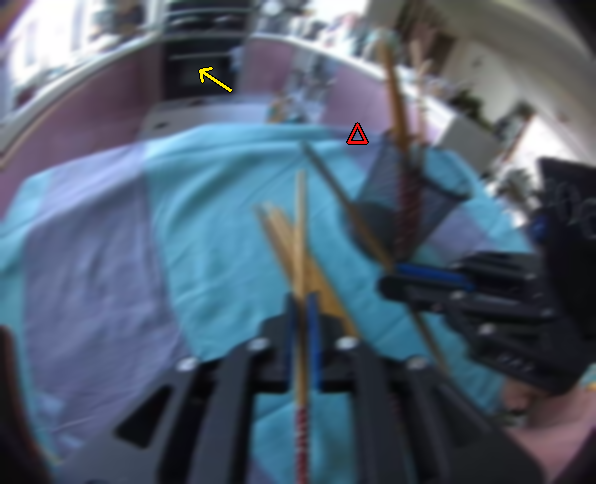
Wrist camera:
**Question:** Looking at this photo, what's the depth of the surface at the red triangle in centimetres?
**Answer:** 34.8

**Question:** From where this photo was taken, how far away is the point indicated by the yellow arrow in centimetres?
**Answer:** 157.4

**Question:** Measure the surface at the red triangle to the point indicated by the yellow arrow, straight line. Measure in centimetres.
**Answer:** 214.9

